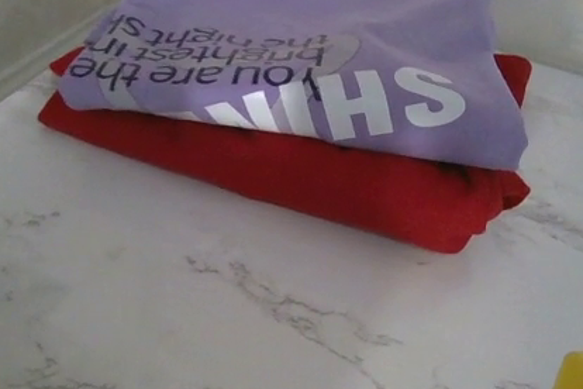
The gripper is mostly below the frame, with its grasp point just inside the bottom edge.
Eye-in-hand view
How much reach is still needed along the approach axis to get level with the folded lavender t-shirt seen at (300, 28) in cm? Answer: About 23.3 cm.
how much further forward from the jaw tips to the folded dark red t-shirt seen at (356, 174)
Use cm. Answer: About 15.7 cm.
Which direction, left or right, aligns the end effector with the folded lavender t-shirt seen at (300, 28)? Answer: Right.
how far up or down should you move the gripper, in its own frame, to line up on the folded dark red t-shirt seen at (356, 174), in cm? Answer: 3.7 cm down.
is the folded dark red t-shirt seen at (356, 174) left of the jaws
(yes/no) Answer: No.
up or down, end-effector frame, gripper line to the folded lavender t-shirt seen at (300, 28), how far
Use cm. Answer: 1.1 cm up.
